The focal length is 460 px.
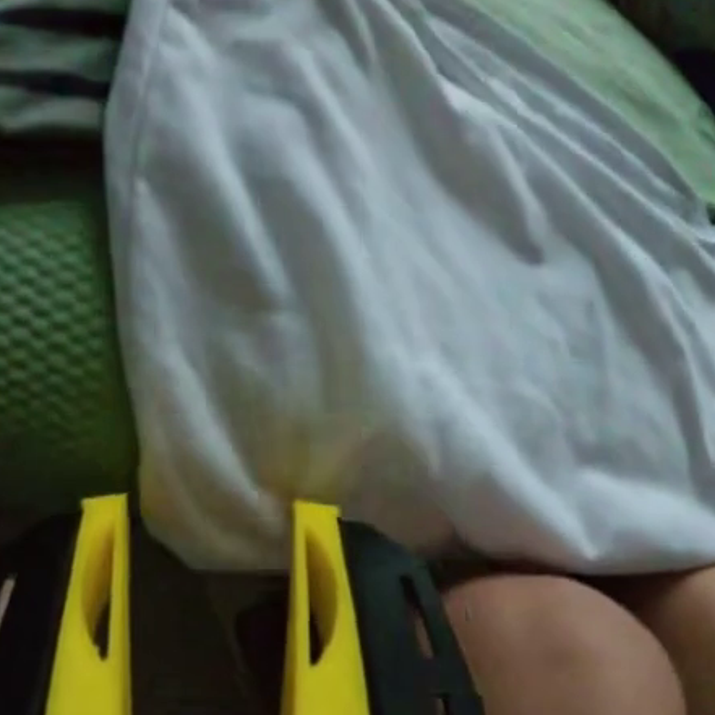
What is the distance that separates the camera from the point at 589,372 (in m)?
0.271

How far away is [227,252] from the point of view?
0.167m

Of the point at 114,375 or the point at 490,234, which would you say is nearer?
the point at 114,375

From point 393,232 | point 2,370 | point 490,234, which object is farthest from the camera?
point 490,234

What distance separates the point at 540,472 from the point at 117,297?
8.47 inches

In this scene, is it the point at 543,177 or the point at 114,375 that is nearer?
the point at 114,375

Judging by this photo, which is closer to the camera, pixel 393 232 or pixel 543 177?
pixel 393 232

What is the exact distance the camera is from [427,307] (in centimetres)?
22.0

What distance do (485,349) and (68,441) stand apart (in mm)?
196

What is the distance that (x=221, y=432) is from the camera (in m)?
0.167

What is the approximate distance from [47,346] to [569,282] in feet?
0.932

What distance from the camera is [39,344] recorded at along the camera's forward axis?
0.461 feet

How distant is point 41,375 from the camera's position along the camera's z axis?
14.2 cm

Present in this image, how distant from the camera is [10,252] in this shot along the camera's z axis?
139mm

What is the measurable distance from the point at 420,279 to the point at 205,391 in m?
0.113

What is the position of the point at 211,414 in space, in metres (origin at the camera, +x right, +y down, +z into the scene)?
(-0.054, 0.020, 0.166)

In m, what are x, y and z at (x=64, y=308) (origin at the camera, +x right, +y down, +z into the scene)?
(-0.101, -0.024, 0.145)

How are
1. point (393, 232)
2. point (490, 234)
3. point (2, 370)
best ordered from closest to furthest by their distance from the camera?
point (2, 370) → point (393, 232) → point (490, 234)

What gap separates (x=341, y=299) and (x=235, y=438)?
0.220 feet

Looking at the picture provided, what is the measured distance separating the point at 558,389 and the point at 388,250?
0.399ft

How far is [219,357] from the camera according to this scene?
0.167m

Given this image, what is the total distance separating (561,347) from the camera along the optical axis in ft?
0.876

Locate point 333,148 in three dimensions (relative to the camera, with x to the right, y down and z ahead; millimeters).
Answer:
(-5, -91, 200)
